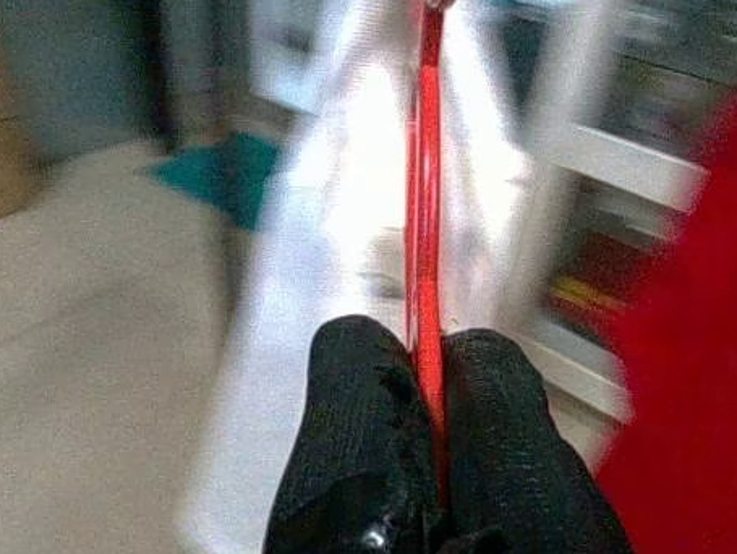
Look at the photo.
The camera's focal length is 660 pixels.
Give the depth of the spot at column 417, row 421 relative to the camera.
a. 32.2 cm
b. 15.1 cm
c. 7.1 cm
c
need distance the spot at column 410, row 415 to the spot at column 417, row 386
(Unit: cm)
0.8 cm
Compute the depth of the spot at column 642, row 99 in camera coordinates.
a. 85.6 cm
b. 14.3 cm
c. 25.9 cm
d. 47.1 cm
a
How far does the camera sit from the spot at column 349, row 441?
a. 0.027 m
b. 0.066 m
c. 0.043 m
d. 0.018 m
b
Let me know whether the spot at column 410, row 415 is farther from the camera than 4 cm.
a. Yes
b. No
a
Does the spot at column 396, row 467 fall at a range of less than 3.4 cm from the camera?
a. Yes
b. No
b
